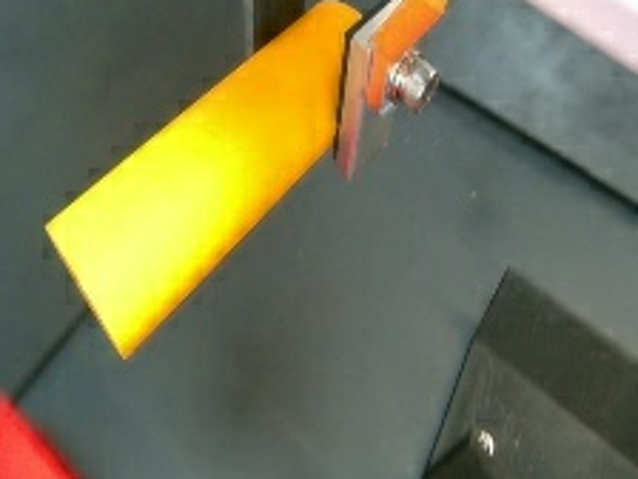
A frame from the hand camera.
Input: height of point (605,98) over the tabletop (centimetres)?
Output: 3.9
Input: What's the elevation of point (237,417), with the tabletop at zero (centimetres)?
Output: 0.0
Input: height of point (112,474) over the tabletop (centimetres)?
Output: 0.0
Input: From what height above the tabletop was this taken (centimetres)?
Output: 27.2
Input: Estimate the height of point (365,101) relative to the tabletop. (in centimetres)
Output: 17.8
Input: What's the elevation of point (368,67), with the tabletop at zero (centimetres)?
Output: 18.8
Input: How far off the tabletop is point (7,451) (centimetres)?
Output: 4.9
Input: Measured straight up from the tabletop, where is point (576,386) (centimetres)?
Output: 1.8
